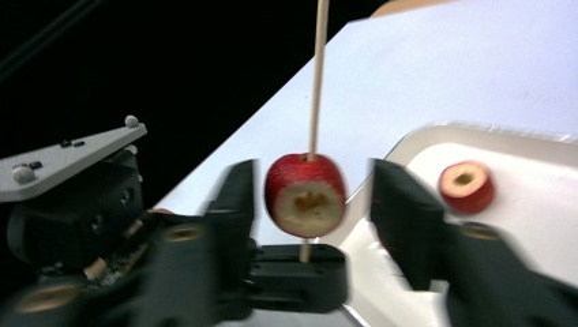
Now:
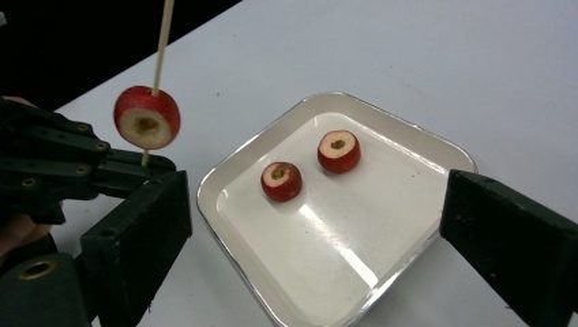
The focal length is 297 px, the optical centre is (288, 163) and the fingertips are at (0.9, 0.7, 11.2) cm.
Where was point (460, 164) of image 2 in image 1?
out of view
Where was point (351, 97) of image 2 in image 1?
[460, 123]
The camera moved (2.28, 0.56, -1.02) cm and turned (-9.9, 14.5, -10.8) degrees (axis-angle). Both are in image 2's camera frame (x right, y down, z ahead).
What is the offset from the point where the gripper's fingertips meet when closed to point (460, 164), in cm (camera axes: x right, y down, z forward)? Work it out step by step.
In image 1: out of view, so can't triangulate
Depth by eye ≈ 18.3 cm
Right of the camera = (x - centre x) · depth / focal length = (460 - 288) · 18.3 / 297 = 10.6 cm
Down from the camera = (y - centre y) · depth / focal length = (164 - 163) · 18.3 / 297 = 0.1 cm
Offset = (right, down, depth) - fingertips = (10.6, 0.1, 18.3) - (0.9, 0.7, 11.2) = (9.7, -0.6, 7.1) cm
Between the fingers? no
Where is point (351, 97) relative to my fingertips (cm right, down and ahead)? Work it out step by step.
In image 1: (460, 123)
Lens distortion: small
With the camera's turn undone = (460, 123) rotated by (9.9, -14.5, 10.8) degrees = (383, 100)
Shift in x = 383 - 351 = 32 px
Pixels from centre = 383 - 288 = 95 px
Depth = (focal length · move right - pixels from centre · move ahead) / shift = (297 · 2.28 - 95 · (-1.02)) / 32 = (677.16 - (-96.9)) / 32 = 774.06 / 32 = 24.2 cm
Right of the camera = (x - centre x) · depth / focal length = (351 - 288) · 24.2 / 297 = 5.1 cm
Down from the camera = (y - centre y) · depth / focal length = (97 - 163) · 24.2 / 297 = -5.4 cm
Offset = (right, down, depth) - fingertips = (5.1, -5.4, 24.2) - (0.9, 0.7, 11.2) = (4.2, -6.1, 13.0) cm
Between the fingers? no
